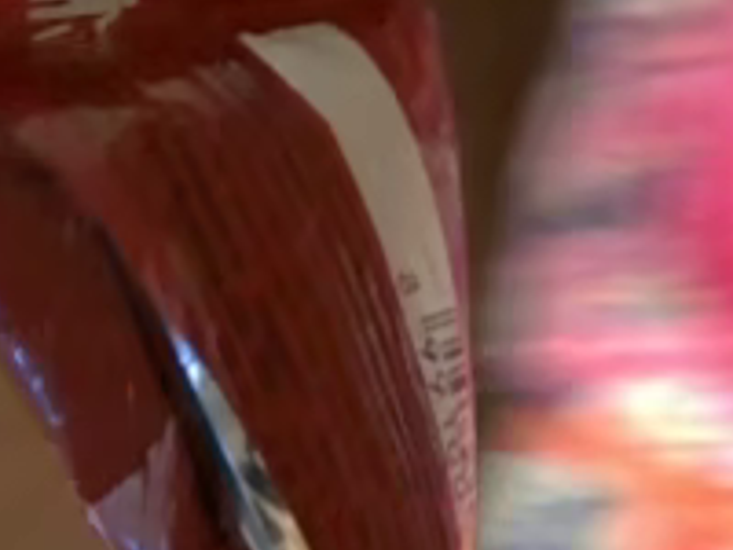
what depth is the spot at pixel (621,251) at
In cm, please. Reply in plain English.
The spot at pixel (621,251) lies at roughly 17.7 centimetres from the camera.
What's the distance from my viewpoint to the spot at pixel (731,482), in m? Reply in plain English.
The depth of the spot at pixel (731,482) is 0.183 metres.
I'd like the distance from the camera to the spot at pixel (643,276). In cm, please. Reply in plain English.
The spot at pixel (643,276) sits 17.7 centimetres from the camera.
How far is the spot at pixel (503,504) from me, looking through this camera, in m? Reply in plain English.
Along the camera's viewing axis, the spot at pixel (503,504) is 0.196 metres out.
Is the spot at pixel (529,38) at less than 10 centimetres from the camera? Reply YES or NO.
NO
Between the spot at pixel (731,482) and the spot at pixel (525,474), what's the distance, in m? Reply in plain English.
Taking depth into account, the spot at pixel (731,482) and the spot at pixel (525,474) are 0.032 metres apart.
